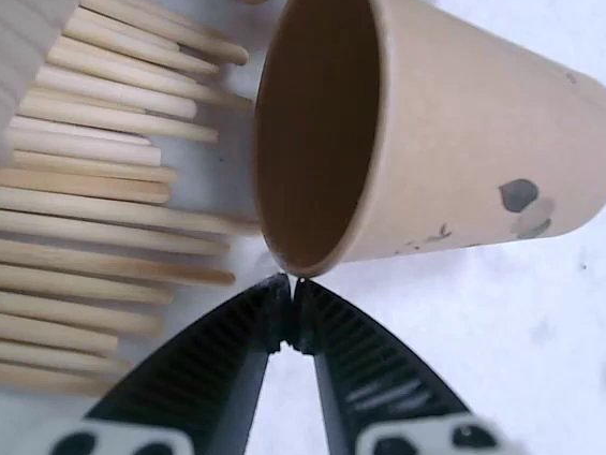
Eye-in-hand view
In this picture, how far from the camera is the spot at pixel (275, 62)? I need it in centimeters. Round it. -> 15 centimeters.
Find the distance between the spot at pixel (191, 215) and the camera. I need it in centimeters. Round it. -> 15 centimeters.
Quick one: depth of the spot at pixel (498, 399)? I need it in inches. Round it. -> 8 inches.
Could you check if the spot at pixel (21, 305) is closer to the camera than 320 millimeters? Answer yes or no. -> Yes.
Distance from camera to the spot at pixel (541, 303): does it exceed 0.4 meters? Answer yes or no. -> No.
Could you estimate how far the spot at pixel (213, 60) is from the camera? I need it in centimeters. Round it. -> 16 centimeters.
